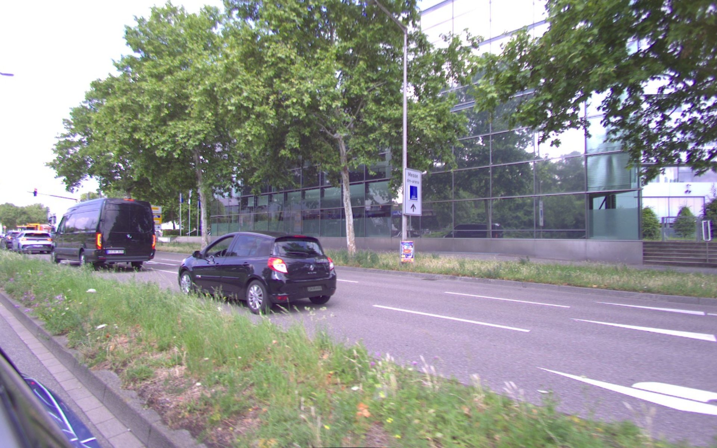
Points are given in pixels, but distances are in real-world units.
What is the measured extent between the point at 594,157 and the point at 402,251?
42.7 ft

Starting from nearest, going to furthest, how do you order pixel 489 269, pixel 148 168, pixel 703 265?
pixel 489 269 → pixel 703 265 → pixel 148 168

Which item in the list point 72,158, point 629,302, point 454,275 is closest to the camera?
point 629,302

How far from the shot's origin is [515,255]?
22054mm

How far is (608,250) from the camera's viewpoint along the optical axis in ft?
62.3

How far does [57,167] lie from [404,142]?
113 feet

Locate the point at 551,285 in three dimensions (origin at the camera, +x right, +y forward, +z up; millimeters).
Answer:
(5850, 10997, -1813)

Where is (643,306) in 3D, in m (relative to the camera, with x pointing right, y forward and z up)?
(6.57, 8.42, -1.84)

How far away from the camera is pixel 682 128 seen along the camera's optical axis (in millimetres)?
12284

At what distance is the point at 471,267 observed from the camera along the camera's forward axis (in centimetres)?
1620

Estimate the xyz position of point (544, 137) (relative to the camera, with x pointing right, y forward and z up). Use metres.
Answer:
(14.56, 28.30, 6.25)

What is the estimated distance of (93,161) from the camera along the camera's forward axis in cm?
3503

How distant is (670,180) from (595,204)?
315 centimetres

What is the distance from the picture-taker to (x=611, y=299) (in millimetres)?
9461

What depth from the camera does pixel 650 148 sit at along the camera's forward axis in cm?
1801

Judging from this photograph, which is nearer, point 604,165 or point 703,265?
point 703,265

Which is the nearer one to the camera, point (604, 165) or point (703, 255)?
point (703, 255)

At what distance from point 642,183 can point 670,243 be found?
3.03 metres

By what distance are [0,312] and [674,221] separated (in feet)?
79.3

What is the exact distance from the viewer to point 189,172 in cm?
3191

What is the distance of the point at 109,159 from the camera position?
32.5 meters

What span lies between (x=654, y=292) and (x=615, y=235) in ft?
36.0

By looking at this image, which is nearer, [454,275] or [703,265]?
[454,275]
